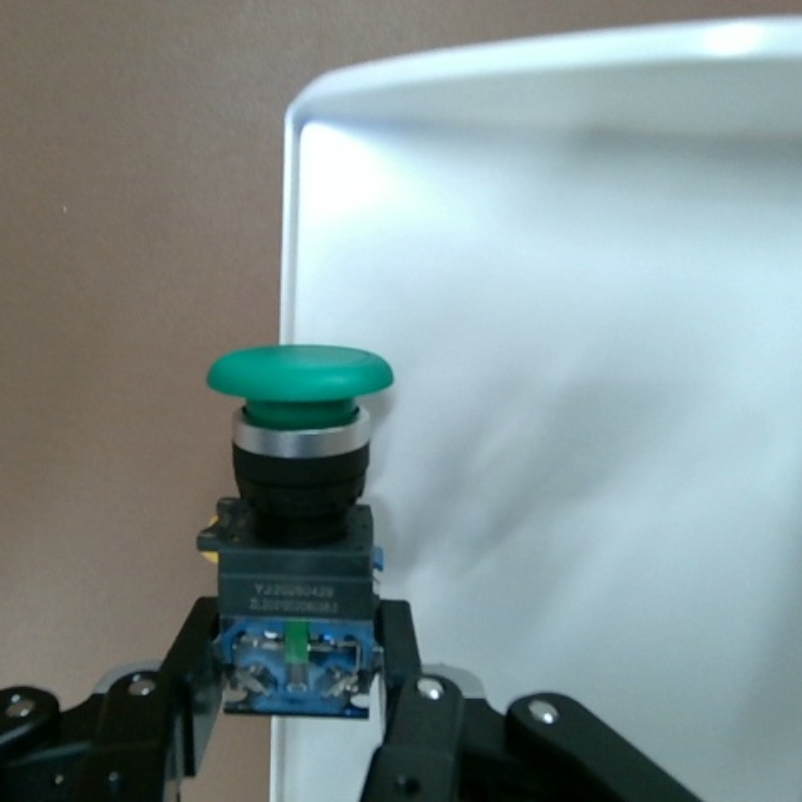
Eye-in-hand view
Can u tell how long the green cap is
=> approx. 37 millimeters
